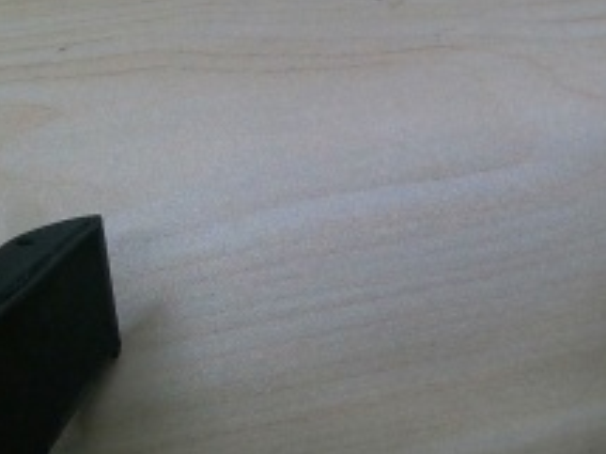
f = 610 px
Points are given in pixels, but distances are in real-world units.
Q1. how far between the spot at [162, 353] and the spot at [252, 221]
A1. 2.6cm.

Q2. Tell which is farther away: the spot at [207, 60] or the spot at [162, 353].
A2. The spot at [207, 60].

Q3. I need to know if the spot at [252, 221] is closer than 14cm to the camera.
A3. Yes.

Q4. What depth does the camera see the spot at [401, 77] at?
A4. 11.8cm.

